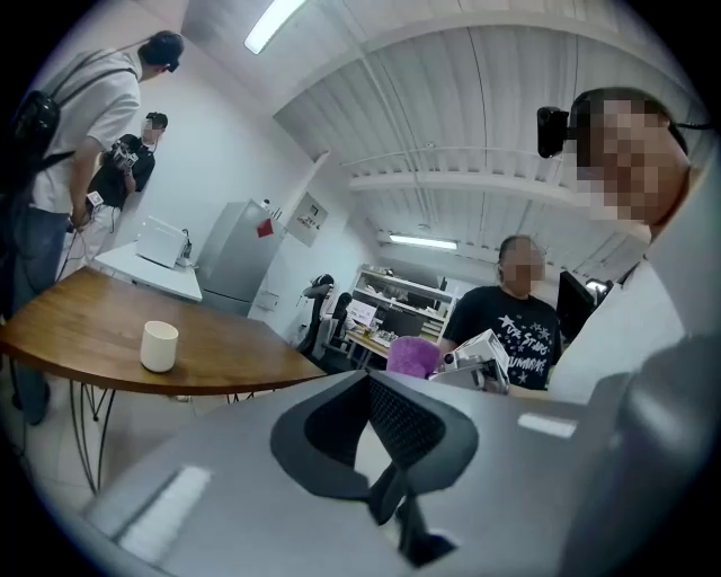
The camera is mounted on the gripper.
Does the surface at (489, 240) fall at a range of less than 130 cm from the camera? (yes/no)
No.
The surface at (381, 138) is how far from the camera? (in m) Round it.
Looks like 1.69 m.
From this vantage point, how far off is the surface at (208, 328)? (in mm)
Roughly 556 mm.
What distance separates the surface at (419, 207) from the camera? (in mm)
Estimated at 2674 mm.
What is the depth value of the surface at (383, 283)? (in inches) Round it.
Looks like 158 in.
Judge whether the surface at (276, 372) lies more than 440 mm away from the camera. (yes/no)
Yes.
